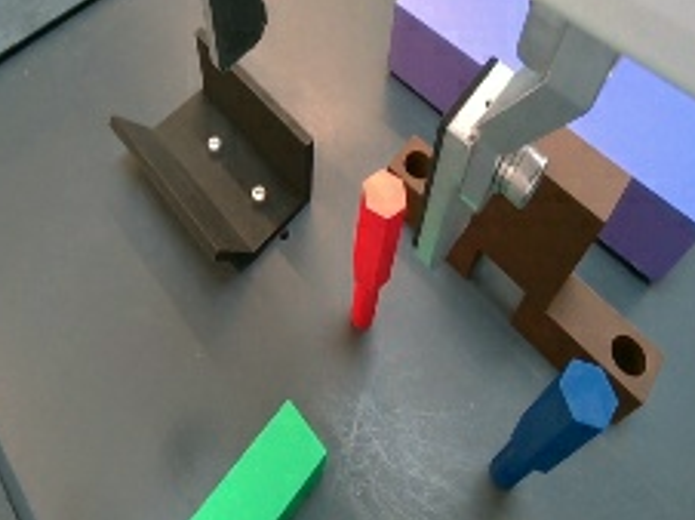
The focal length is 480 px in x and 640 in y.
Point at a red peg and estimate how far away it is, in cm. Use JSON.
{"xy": [382, 204], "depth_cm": 23.0}
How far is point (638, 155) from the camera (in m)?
0.302
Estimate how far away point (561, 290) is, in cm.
29.0
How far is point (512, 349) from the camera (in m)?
0.306
